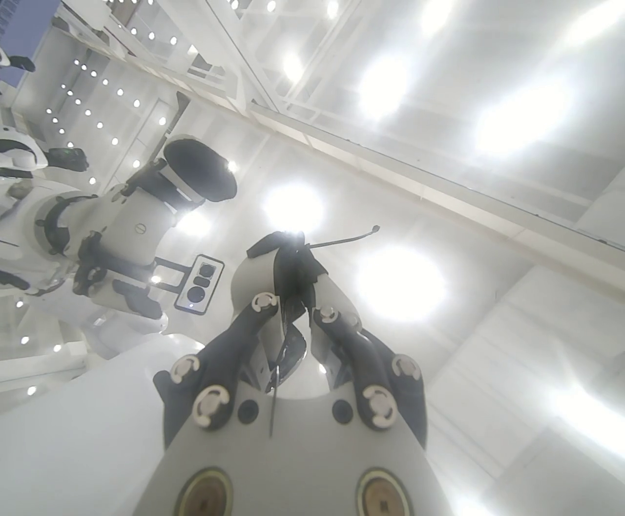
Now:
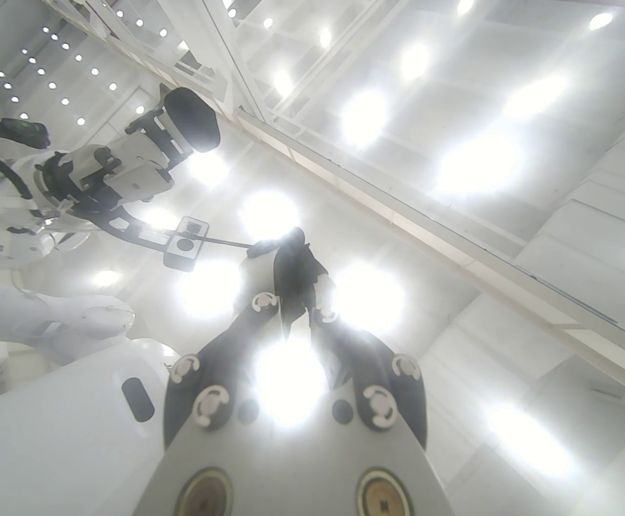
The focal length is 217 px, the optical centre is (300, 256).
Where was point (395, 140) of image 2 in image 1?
[420, 106]
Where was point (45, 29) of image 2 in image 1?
[75, 62]
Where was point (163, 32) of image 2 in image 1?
[173, 40]
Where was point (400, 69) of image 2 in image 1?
[420, 24]
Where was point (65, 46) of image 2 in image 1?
[93, 73]
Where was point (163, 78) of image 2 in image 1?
[178, 86]
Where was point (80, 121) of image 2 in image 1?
[114, 141]
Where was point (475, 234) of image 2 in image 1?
[524, 199]
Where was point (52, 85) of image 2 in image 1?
[87, 112]
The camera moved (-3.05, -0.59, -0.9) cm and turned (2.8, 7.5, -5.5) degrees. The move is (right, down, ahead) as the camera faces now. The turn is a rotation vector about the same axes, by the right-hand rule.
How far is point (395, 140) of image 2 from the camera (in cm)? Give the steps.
Match in image 1: (420, 106)
Lens distortion: small
Without the rotation = (420, 106) rotated by (-2.8, -7.5, 5.5) degrees = (394, 139)
Disparity in x = 394 - 395 = -1 px, too small to triangulate
Depth ≈ 410.5 cm
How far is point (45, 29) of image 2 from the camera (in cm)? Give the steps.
Match in image 1: (75, 62)
Lens distortion: small
Without the rotation = (75, 62) rotated by (-2.8, -7.5, 5.5) degrees = (43, 29)
Disparity in x = 43 - 45 = -2 px, too small to triangulate
Depth ≈ 566.8 cm
